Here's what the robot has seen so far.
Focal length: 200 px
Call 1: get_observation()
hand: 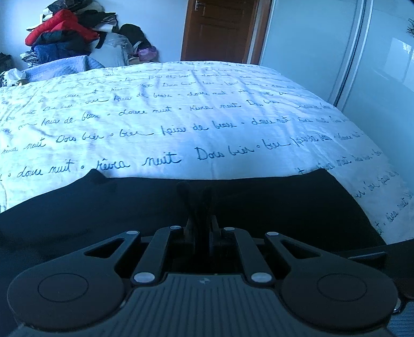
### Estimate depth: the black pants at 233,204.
0.185 metres

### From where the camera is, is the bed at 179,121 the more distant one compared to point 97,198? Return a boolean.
true

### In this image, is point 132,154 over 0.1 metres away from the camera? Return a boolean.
true

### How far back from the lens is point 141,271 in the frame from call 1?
0.060 metres

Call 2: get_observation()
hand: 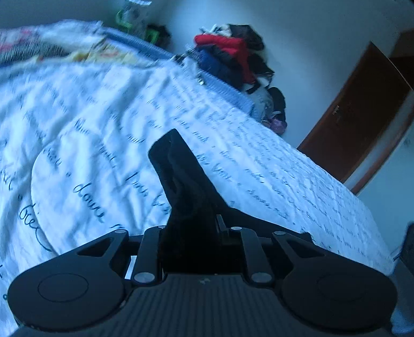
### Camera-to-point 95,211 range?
0.174 metres

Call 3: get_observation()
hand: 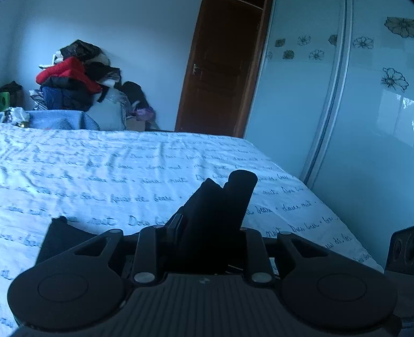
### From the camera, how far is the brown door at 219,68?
2.276 metres

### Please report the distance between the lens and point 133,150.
0.536 metres

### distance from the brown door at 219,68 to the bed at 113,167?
2.269 metres

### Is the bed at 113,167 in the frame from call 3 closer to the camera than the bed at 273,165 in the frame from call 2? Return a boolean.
true

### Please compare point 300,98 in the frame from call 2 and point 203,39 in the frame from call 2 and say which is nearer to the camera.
point 203,39 in the frame from call 2

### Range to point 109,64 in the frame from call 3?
1.913 metres

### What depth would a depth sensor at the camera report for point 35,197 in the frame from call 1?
0.145 metres

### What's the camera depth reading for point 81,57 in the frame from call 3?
1.428 metres

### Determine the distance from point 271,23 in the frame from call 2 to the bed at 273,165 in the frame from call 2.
2.333 metres

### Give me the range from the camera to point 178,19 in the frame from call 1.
1.790 metres

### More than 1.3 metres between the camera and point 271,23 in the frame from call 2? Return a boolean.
true

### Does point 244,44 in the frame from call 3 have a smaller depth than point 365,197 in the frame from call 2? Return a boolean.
false

